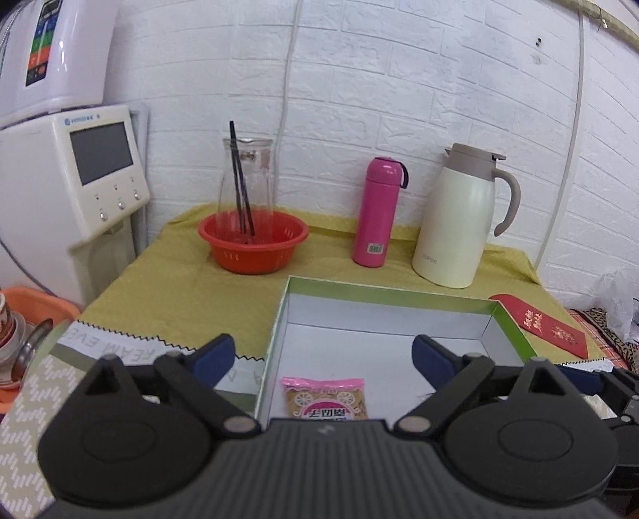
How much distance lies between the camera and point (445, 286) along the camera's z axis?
529 millimetres

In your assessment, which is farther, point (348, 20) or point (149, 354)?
point (348, 20)

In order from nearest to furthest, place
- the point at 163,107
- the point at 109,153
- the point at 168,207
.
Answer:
the point at 109,153 → the point at 163,107 → the point at 168,207

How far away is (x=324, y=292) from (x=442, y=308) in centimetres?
15.1

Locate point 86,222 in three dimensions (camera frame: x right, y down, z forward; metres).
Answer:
(-0.382, -0.067, 0.348)

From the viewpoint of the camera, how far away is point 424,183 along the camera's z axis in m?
0.563

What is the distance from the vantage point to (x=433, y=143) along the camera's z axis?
52.7 cm

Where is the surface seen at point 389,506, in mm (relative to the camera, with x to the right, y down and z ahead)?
(10, 40, 37)

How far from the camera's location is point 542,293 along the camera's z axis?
0.556 m

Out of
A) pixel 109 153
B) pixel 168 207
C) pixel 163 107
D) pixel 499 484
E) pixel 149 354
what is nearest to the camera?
pixel 499 484

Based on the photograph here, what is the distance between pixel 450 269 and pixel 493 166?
0.203 meters

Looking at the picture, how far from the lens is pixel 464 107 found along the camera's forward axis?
0.490 metres

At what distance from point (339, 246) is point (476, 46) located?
0.518m

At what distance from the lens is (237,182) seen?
1.398 feet

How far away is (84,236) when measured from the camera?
35.2cm

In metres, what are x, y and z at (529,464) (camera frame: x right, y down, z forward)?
(0.040, 0.040, 0.039)

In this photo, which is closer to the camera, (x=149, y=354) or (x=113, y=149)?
(x=149, y=354)

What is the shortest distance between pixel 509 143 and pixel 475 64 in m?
0.186

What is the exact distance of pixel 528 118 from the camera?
1.597 feet

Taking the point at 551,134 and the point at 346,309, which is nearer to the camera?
the point at 346,309

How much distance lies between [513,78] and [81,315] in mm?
879

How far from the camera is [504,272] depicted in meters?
0.611

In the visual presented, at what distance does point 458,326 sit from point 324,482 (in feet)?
1.217
